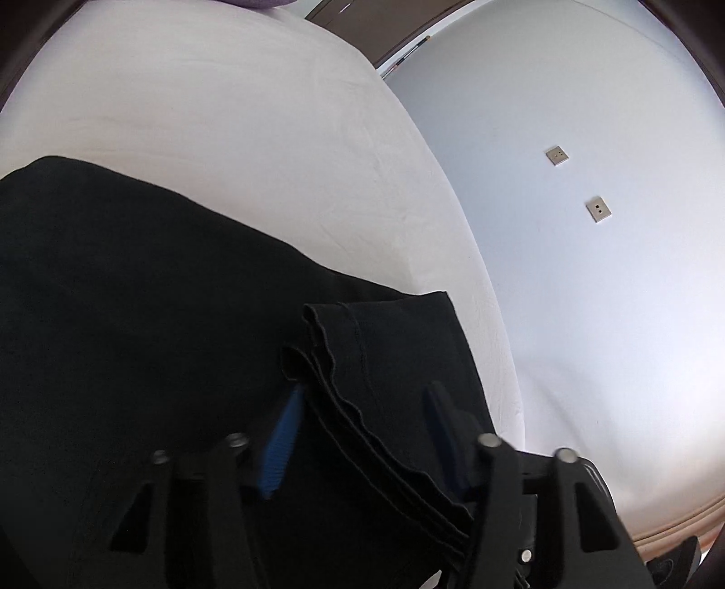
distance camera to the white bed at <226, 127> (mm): 171
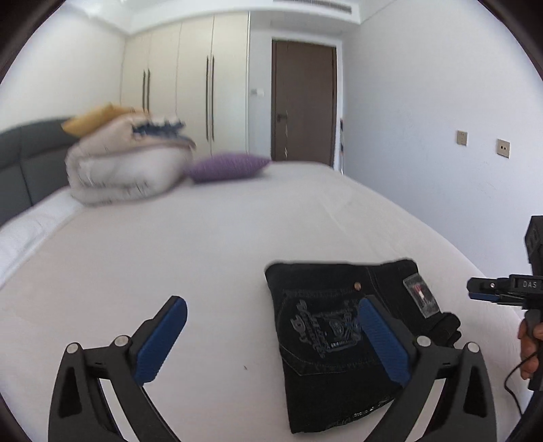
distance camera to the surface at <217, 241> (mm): 468
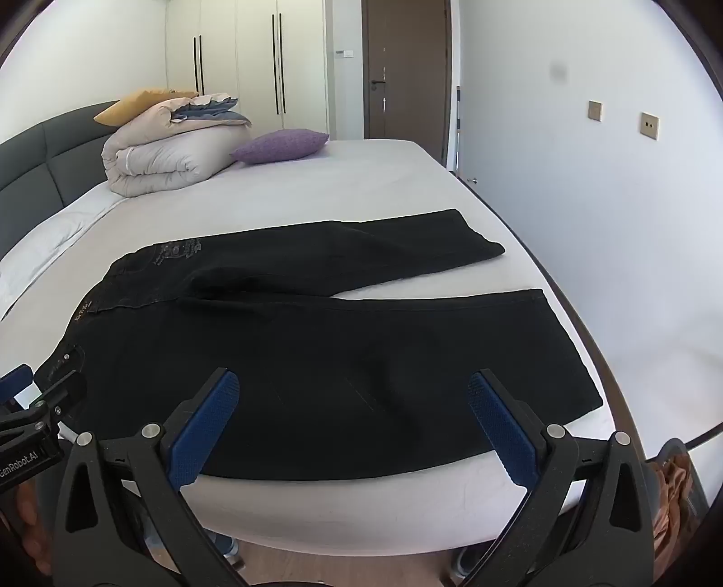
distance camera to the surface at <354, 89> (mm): 2254
